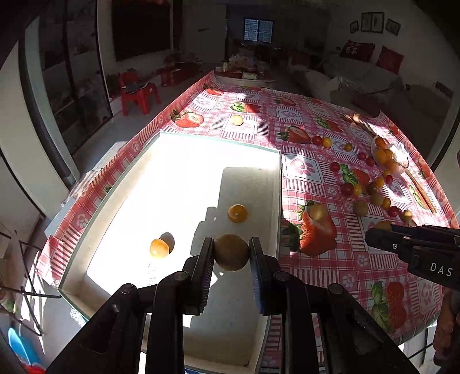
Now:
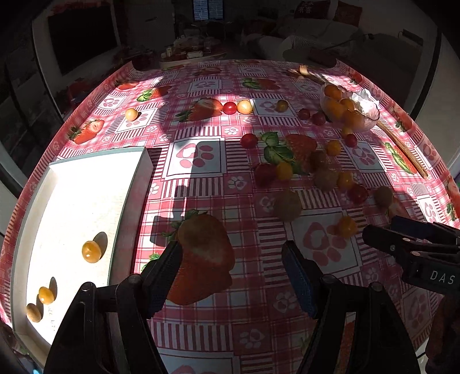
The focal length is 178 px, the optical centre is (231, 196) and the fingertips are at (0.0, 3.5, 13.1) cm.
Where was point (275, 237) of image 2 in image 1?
[355, 225]
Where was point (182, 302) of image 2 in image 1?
[311, 254]
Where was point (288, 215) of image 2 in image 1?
[361, 214]
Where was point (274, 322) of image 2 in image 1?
[358, 271]
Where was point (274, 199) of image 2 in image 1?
[352, 205]
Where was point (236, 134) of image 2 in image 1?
[324, 160]
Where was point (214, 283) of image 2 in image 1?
[328, 244]
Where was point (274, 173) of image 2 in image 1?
[352, 190]
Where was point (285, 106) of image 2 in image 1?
[350, 148]
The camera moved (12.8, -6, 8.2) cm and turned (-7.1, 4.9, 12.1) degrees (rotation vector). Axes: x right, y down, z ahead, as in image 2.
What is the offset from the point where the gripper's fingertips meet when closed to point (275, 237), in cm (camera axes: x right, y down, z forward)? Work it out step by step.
Match in image 1: (355, 225)
Lens distortion: too large to triangulate
Depth by eye ≈ 15.2 cm
Right of the camera ≈ 3.9 cm
Down from the camera ≈ 3.7 cm
Offset = (right, down, depth) - fingertips = (3.9, 3.7, 15.2) - (0.0, 3.5, 13.1) = (3.9, 0.2, 2.1) cm
Is that point where the fingertips would close? no
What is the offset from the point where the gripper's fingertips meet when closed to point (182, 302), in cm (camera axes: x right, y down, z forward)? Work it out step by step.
Match in image 1: (311, 254)
Lens distortion: too large to triangulate
Depth by eye ≈ 12.1 cm
Right of the camera ≈ -4.0 cm
Down from the camera ≈ 8.5 cm
Offset = (right, down, depth) - fingertips = (-4.0, 8.5, 12.1) - (0.0, 3.5, 13.1) = (-4.0, 5.0, -1.0) cm
Is that point where the fingertips would close? no
